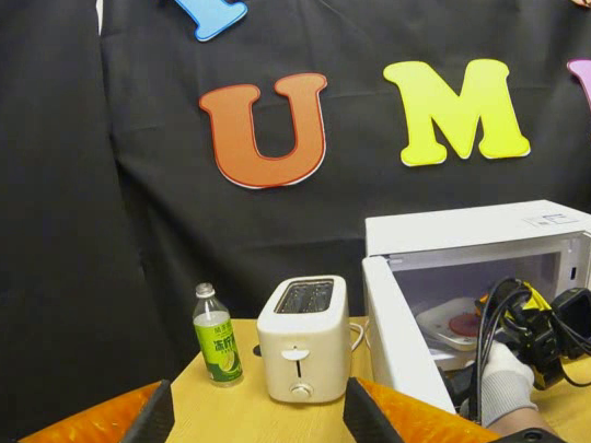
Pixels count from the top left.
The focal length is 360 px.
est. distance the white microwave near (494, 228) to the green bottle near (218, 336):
0.466 metres
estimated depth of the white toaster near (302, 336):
0.429 metres
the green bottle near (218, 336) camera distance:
0.496 metres
